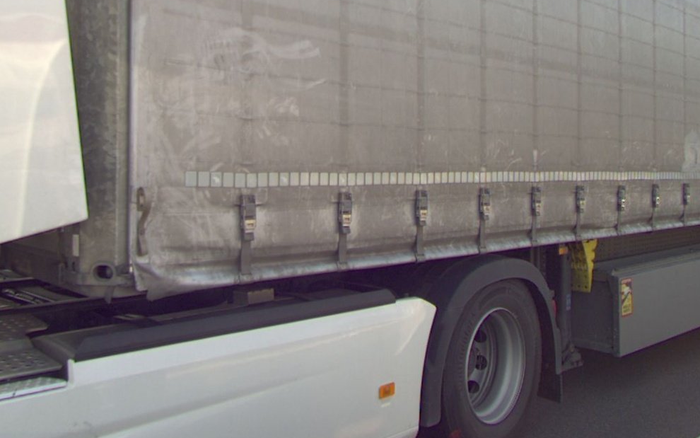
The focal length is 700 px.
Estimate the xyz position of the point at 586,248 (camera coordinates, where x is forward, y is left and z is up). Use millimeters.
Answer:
(5058, -1568, -177)

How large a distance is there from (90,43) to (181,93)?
1.10 ft

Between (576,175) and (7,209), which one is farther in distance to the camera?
(576,175)

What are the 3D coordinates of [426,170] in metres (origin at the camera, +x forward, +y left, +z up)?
(3.19, -0.32, 0.21)

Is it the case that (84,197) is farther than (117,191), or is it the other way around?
(117,191)

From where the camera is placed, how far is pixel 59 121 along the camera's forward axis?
78.3 inches

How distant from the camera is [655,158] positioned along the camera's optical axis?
16.8 feet

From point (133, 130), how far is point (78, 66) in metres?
0.30

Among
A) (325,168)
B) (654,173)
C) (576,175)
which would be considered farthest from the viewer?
(654,173)

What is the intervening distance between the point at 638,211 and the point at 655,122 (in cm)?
62

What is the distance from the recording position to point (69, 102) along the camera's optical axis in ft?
6.55

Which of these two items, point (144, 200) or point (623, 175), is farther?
point (623, 175)

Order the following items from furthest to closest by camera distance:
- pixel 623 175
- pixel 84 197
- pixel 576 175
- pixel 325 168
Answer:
pixel 623 175, pixel 576 175, pixel 325 168, pixel 84 197

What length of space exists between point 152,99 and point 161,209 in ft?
1.14

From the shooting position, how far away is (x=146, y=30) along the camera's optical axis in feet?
7.22

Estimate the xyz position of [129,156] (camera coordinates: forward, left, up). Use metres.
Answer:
(2.20, 0.72, 0.19)

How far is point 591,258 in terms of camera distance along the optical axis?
5.87 metres

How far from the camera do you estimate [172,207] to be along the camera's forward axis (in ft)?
7.58

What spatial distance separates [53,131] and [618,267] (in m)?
4.66

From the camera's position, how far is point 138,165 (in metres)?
2.20

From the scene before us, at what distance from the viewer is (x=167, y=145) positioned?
230cm

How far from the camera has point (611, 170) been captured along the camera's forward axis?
15.4 ft

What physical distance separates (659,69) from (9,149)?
458cm
